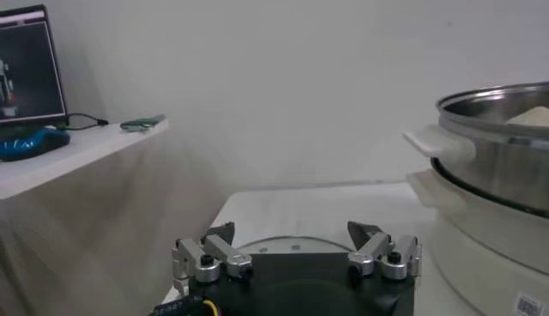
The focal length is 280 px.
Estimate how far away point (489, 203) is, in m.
0.258
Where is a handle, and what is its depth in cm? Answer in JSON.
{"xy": [437, 142], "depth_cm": 28.6}
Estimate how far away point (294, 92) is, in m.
0.622
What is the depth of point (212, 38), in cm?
61.2
